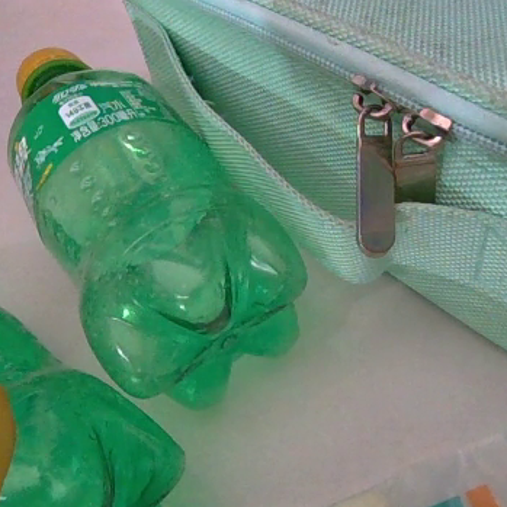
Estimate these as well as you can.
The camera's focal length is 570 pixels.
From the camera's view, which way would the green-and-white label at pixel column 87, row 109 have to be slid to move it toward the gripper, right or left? right
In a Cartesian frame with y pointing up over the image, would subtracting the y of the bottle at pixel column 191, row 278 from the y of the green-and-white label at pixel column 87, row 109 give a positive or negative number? positive
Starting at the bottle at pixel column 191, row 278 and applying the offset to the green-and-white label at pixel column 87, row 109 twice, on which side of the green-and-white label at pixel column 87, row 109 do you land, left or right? left
